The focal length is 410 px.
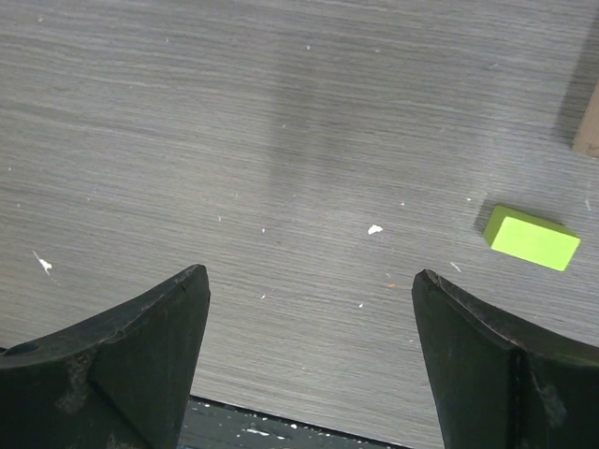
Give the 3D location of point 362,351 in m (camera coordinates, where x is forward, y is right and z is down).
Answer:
(0.325, 0.052, 0.103)

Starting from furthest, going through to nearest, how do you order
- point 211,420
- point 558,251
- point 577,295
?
point 211,420, point 577,295, point 558,251

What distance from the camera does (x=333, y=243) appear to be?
30.0cm

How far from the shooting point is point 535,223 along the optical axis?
25.2 centimetres

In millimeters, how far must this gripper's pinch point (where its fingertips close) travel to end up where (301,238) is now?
155

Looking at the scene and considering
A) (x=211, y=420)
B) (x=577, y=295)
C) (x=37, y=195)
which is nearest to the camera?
(x=577, y=295)

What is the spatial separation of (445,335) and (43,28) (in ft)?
1.08

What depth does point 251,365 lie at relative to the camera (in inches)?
13.68

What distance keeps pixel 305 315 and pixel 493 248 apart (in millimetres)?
150

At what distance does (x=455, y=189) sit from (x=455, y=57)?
84 millimetres

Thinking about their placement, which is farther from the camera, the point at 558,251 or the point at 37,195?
the point at 37,195

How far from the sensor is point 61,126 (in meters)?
0.31

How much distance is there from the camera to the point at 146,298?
0.11 meters

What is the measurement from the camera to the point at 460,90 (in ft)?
0.83

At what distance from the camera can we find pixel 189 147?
0.30m

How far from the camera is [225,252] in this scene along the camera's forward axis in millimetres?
318

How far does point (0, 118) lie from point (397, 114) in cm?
29.7

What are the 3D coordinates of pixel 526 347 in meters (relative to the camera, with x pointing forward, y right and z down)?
(0.075, 0.044, 0.024)

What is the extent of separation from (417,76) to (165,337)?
0.728ft

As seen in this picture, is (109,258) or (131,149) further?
(109,258)

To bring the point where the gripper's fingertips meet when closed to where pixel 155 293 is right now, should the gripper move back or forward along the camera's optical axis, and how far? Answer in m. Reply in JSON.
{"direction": "back", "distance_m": 0.031}

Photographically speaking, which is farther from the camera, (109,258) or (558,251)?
(109,258)

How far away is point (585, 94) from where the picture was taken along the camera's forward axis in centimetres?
24.1

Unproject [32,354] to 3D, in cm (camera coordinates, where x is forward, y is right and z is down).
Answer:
(7.3, -4.8, 2.3)

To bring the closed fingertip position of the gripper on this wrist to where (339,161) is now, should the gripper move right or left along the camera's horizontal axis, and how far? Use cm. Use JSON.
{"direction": "right", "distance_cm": 2.4}

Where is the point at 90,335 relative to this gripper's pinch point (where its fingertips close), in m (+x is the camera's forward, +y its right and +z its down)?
(-0.062, -0.048, 0.004)

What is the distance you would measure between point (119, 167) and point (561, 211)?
31.9 centimetres
